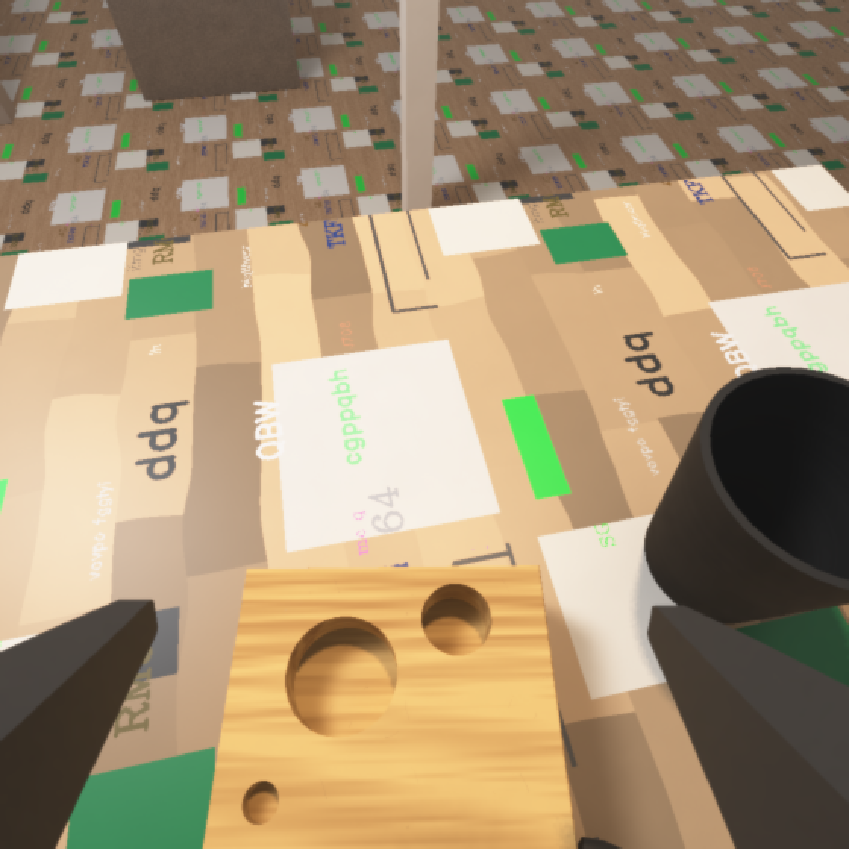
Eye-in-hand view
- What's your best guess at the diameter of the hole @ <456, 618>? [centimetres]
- 2.4 centimetres.
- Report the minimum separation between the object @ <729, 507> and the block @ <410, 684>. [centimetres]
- 5.2 centimetres.
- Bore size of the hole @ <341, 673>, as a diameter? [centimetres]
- 3.7 centimetres.
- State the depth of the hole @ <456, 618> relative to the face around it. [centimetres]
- 1.9 centimetres.
